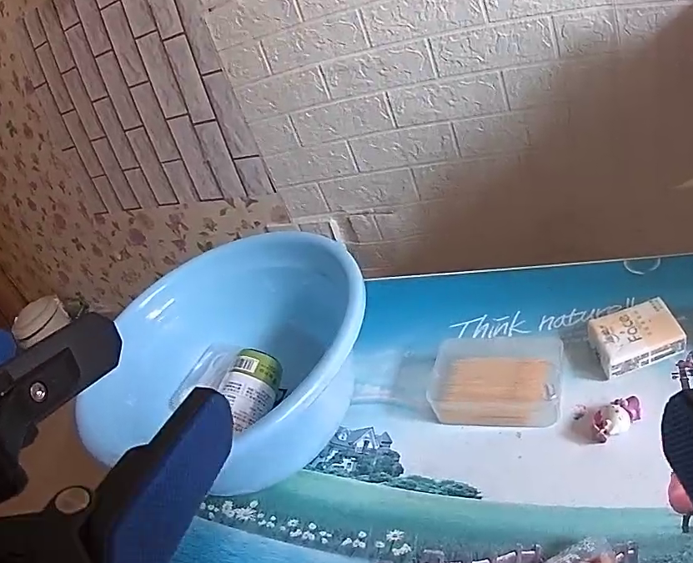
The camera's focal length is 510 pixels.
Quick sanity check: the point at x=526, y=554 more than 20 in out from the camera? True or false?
False.
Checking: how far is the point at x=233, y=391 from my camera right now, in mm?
Roughly 385 mm.
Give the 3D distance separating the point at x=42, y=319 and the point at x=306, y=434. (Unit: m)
Roughly 1.68 m.
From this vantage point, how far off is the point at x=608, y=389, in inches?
Roughly 13 in.
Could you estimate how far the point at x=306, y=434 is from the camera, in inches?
Roughly 13 in.
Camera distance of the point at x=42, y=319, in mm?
Roughly 1607 mm.
